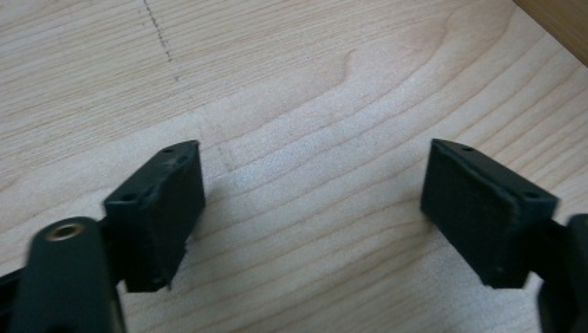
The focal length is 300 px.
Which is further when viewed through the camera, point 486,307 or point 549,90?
point 549,90

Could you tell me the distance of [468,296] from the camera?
91 millimetres

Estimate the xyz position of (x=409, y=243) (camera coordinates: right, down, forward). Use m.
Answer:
(0.037, 0.025, 0.097)

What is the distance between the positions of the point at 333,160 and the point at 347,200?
0.61 inches

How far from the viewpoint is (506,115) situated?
0.384ft

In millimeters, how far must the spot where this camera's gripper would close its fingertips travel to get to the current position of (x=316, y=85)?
37

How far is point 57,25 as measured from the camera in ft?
0.44

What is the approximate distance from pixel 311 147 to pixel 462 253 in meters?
0.06

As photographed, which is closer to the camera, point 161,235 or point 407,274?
point 161,235

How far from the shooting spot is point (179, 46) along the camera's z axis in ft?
0.42

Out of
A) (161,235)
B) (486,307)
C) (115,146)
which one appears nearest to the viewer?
(161,235)

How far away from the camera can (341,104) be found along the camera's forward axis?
4.66 inches

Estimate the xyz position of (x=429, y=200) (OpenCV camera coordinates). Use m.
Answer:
(0.042, 0.011, 0.094)

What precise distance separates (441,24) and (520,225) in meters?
0.11

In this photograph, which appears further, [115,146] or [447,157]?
[115,146]

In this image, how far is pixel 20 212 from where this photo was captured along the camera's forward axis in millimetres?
100

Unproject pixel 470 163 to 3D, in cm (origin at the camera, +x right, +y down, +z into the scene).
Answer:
(4.4, -0.1, 7.5)

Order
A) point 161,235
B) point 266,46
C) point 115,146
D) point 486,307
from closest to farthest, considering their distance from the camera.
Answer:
point 161,235 < point 486,307 < point 115,146 < point 266,46

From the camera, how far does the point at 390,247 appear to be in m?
0.10

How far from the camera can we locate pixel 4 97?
0.12 meters

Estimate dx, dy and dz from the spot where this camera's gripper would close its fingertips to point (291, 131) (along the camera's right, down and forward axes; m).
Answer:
(-0.011, -0.015, 0.002)

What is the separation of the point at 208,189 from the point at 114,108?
0.05m

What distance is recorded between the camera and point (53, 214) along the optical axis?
0.10 meters

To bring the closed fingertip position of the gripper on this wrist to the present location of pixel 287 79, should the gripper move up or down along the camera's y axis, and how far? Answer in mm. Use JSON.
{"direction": "up", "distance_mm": 37}

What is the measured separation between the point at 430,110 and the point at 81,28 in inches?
6.09

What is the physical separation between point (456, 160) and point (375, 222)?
0.03 metres

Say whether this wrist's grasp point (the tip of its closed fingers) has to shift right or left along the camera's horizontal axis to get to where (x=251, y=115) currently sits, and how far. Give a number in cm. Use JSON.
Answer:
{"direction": "left", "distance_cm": 2.6}
